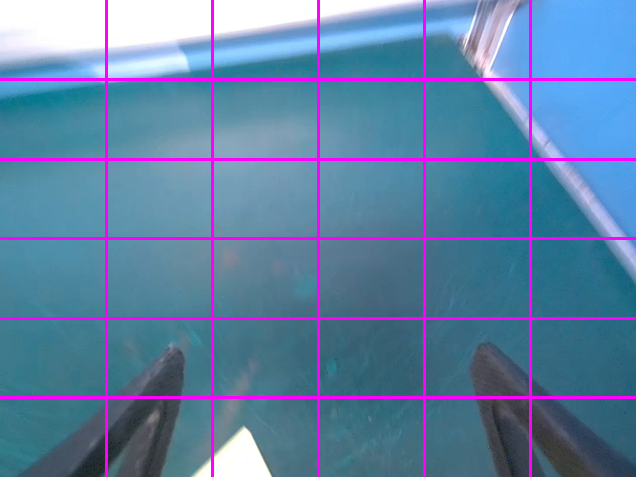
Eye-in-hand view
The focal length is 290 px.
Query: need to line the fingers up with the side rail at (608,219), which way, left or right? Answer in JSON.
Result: {"answer": "right"}
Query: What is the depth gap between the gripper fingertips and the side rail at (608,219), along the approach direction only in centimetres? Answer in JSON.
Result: {"answer_cm": 15.0}
